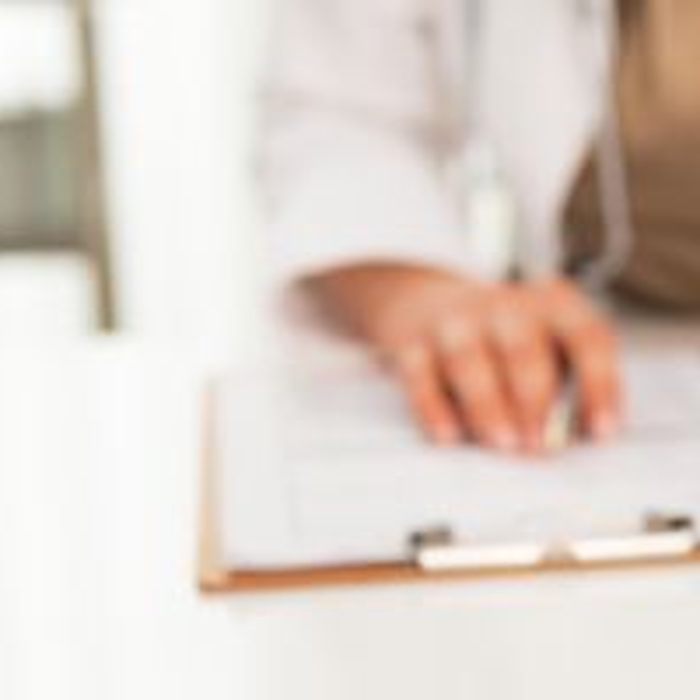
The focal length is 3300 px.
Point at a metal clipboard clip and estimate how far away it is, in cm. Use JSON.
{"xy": [558, 551], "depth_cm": 112.6}
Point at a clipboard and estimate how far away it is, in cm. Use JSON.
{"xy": [547, 558], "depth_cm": 112.2}
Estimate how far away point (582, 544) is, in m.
1.130
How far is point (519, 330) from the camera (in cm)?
130.8
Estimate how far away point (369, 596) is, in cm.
109.4
